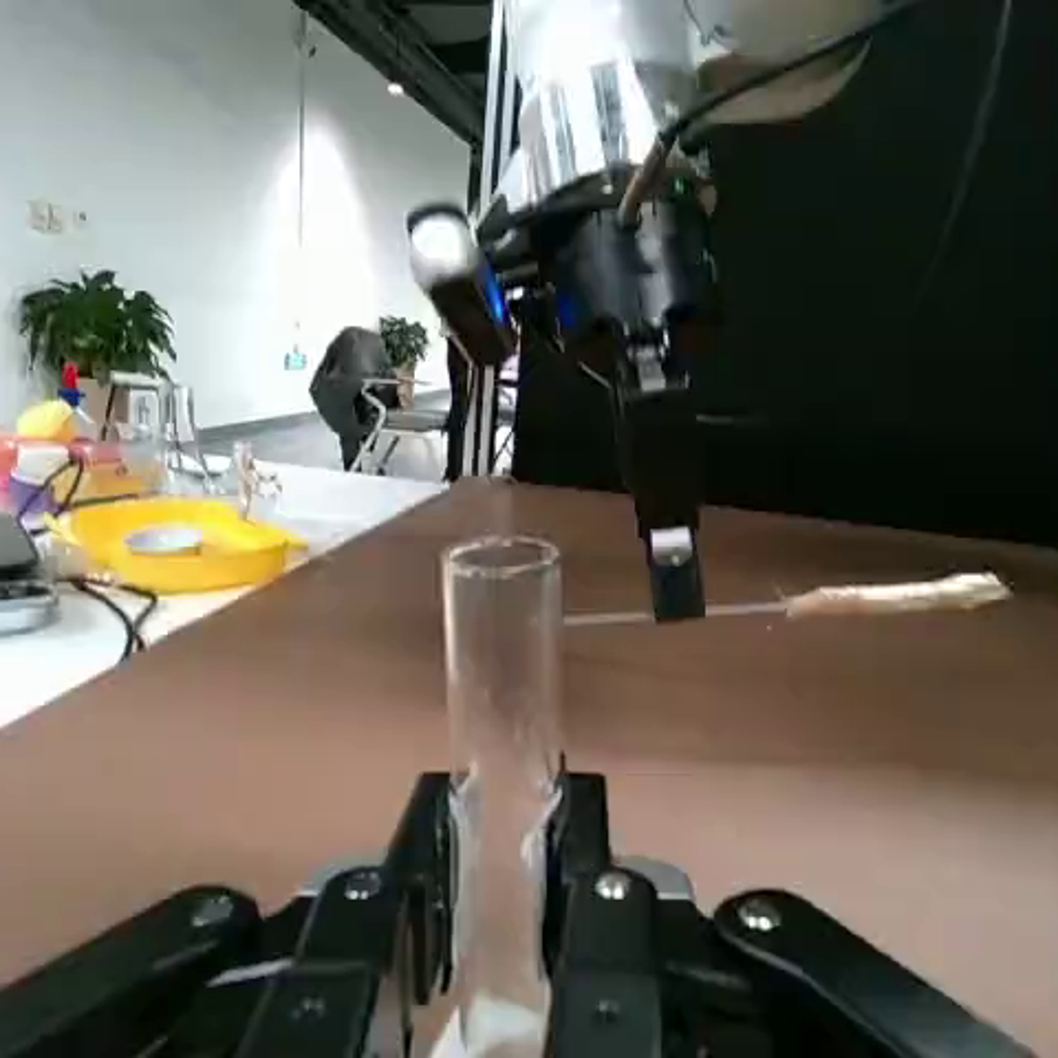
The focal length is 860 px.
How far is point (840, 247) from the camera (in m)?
1.145
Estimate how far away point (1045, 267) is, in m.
1.097
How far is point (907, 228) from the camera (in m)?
1.124
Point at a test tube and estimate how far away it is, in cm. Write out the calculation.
Pixel: (503, 611)
Edges: (450, 797), (558, 797)
Size in pixels = 558 - 450 = 108 px
Real size: about 1.8 cm
Depth = focal length * real size / size in pixels = 860 * 1.8 / 108 = 14.3 cm
